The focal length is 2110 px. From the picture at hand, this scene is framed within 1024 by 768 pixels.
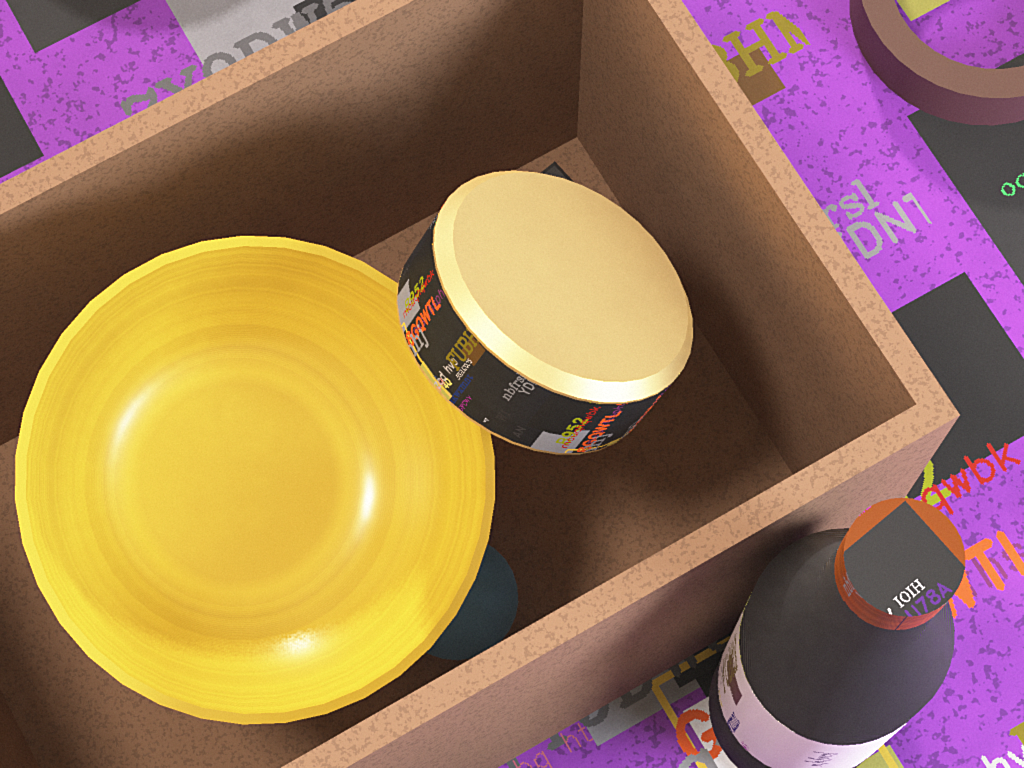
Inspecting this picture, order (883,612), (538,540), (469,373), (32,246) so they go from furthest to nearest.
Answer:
(538,540)
(32,246)
(469,373)
(883,612)

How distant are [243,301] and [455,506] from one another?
89 mm

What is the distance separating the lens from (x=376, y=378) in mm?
649

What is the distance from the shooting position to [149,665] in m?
0.607

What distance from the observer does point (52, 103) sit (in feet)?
2.668

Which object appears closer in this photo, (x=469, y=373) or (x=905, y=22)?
(x=469, y=373)

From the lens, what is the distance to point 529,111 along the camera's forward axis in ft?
2.484

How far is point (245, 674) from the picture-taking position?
24.50 inches

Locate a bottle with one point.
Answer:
[840, 641]

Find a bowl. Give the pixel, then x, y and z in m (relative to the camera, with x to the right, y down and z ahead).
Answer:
[249, 483], at (-0.080, 0.030, 0.644)

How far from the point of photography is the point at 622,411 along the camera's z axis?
0.603 meters

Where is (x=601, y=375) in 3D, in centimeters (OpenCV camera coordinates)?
(2.5, -0.2, 59.4)

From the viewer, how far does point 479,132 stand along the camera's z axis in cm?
75.0

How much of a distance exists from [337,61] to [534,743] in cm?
24.6

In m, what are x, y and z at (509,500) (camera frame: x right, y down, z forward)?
(-0.001, 0.042, 0.760)

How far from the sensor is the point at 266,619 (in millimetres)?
639

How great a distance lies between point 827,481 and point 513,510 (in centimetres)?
19.2

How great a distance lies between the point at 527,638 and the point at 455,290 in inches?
3.90

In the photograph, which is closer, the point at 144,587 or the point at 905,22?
the point at 144,587
